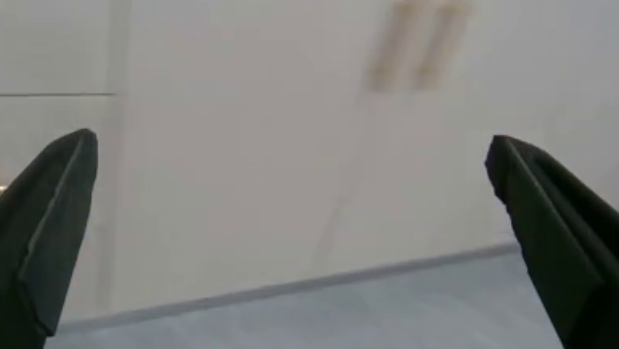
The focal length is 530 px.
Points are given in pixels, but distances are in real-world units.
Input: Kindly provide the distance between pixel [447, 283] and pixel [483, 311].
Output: 0.10 m
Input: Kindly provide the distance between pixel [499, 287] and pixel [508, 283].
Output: 0.03 m
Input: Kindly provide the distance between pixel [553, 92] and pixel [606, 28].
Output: 0.14 m
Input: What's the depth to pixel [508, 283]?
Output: 1.39 m
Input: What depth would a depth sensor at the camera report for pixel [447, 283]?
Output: 1.32 m
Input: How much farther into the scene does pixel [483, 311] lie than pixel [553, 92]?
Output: 0.23 m
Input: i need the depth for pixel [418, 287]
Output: 1.29 m
